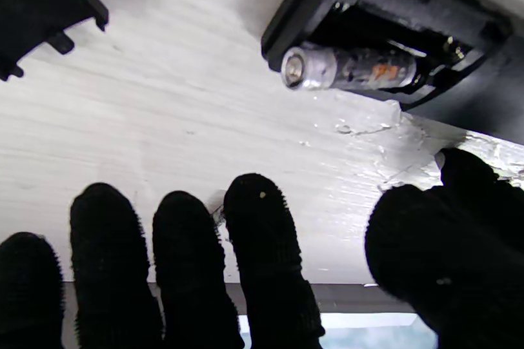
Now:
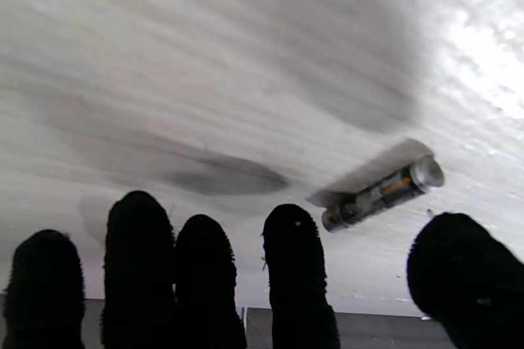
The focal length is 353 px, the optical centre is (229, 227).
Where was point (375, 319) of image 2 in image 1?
[319, 287]
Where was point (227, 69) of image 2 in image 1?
[122, 176]
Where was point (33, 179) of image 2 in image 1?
[43, 214]
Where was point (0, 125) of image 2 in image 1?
[29, 196]
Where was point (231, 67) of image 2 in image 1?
[124, 175]
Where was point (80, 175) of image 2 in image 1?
[67, 211]
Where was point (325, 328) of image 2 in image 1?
on the gripper
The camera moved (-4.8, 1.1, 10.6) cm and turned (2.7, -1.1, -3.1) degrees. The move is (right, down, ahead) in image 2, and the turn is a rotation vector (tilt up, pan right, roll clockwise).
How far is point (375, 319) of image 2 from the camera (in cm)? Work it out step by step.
In image 1: (319, 287)
Lens distortion: small
Without the rotation = (319, 287) rotated by (-2.7, 1.1, 3.1) degrees = (323, 310)
Parallax in x = 323 - 375 = -52 px
Pixels from centre = 323 - 229 = 94 px
Depth = (focal length * move right - pixels from centre * move ahead) / parallax = (353 * (-4.8) - 94 * 10.6) / (-52) = (-1694.4 - 996.4) / (-52) = -2690.8 / (-52) = 51.7 cm
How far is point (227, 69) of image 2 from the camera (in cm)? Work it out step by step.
In image 1: (122, 176)
Lens distortion: small
Without the rotation = (122, 176) rotated by (-2.7, 1.1, 3.1) degrees = (132, 188)
Parallax in y = 188 - 69 = 119 px
Pixels from centre = 188 - 227 = -39 px
Depth = (focal length * move down - pixels from centre * move ahead) / parallax = (353 * 1.1 - (-39) * 10.6) / 119 = (388.3 - (-413.4)) / 119 = 801.7 / 119 = 6.7 cm
